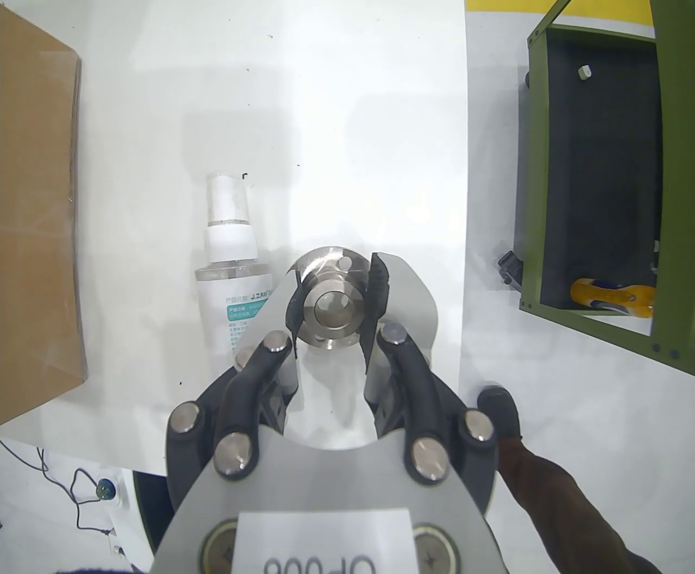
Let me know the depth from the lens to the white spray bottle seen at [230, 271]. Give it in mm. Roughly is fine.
130
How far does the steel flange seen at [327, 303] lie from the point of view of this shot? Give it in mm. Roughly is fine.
128
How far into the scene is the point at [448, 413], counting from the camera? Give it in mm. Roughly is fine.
71
